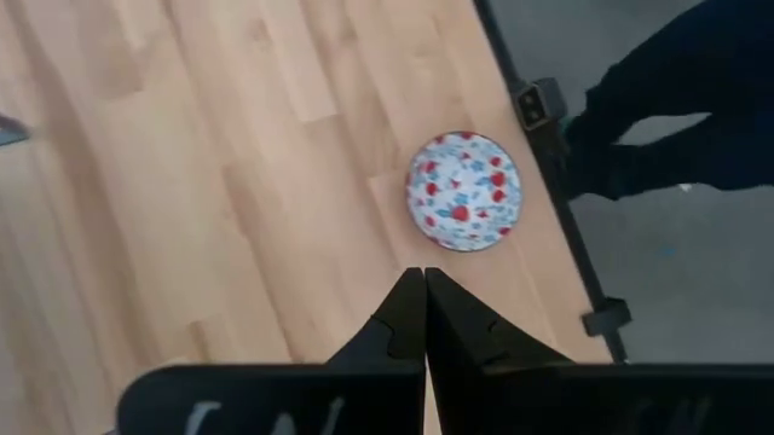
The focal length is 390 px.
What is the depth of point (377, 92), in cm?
44.1
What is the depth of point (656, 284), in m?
1.286
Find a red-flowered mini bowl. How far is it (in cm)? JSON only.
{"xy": [463, 185], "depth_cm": 43.3}
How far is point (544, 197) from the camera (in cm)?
45.8
